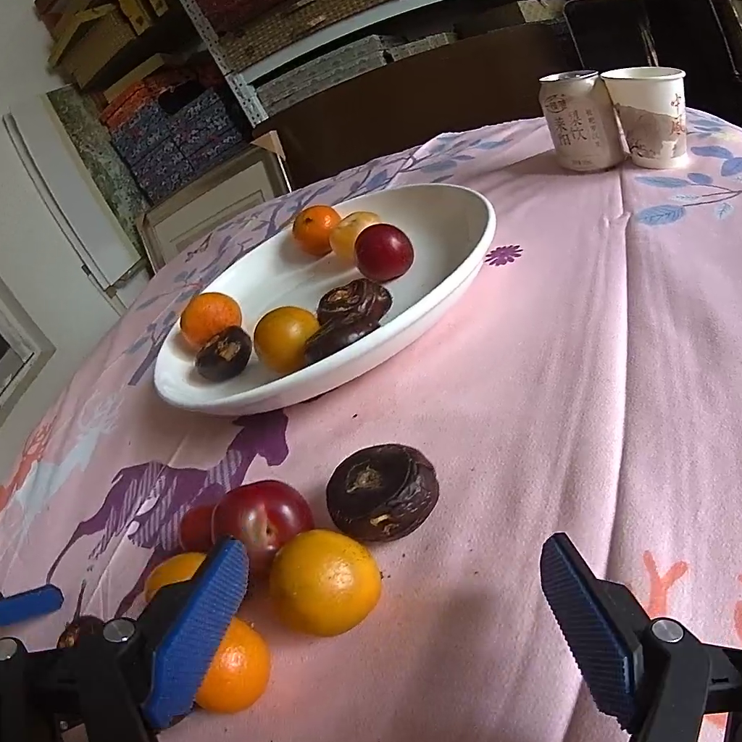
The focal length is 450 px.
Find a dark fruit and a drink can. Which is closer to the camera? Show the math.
Dark fruit: at (382, 492), depth ~ 15.5 cm
Drink can: at (575, 99), depth ~ 27.3 cm
Comparison: 15.5 < 27.3
Closer: dark fruit
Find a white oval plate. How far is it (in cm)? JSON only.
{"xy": [451, 224], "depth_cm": 29.5}
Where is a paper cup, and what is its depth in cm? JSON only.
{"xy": [648, 96], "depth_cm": 23.2}
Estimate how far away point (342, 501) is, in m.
0.161
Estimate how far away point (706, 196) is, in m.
0.224
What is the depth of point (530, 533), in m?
0.142
